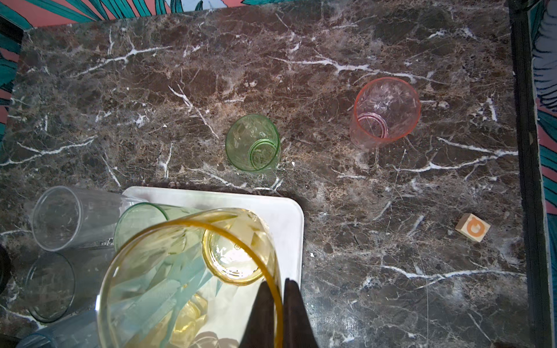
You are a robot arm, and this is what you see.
What distance separates the pink tumbler @ (386, 111) from the camera? -> 339 millimetres
how far away is the spot at (351, 255) from the camera in this shot -> 334 millimetres
Let me know the depth of the spot at (438, 188). -> 323 millimetres
Can you tell how far the spot at (247, 94) is from the camera? -> 397 millimetres
For this image, determine the depth of the spot at (124, 48). -> 459 millimetres
i need the depth for the spot at (104, 335) -> 91 millimetres
